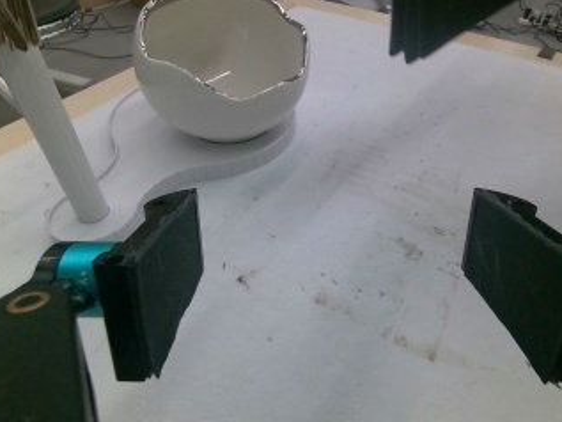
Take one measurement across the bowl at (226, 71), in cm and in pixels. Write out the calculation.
Physical size ≈ 12.4 cm
Edges: (135, 69), (305, 69)
Size in pixels = 305 - 135 = 170 px
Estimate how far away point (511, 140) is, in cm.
37.0
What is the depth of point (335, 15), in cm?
59.9
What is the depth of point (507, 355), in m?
0.21
